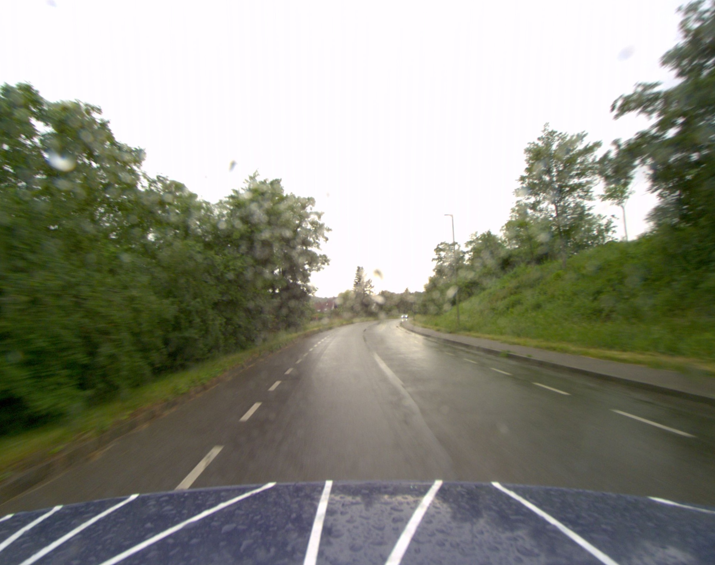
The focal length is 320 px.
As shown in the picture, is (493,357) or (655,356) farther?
(493,357)

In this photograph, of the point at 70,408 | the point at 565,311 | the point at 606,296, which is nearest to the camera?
the point at 70,408

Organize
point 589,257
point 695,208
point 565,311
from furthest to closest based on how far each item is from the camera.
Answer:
point 589,257
point 565,311
point 695,208

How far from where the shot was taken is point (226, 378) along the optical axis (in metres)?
7.96

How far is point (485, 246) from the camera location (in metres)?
47.3

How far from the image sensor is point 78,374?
5030mm

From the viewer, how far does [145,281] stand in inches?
293

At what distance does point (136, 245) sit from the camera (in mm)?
10429

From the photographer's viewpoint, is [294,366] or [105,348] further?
[294,366]

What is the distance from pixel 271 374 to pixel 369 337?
1425 centimetres

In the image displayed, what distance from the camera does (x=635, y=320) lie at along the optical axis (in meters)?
11.4

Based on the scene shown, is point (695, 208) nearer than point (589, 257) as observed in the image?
Yes

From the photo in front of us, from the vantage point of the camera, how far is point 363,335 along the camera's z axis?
82.3ft

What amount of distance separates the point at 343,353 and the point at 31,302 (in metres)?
10.6

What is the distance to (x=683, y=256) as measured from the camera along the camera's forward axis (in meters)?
12.8

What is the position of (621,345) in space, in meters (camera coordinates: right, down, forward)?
(7.79, 1.94, 10.26)

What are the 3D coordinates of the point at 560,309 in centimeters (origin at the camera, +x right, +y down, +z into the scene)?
(941, 133, 1614)

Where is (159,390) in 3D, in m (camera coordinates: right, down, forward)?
(-4.08, 2.19, 6.11)

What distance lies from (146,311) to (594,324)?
15.8m

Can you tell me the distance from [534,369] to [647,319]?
14.7 ft

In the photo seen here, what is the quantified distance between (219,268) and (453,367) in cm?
779

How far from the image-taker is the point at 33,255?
5575 mm

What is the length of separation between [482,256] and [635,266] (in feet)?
112
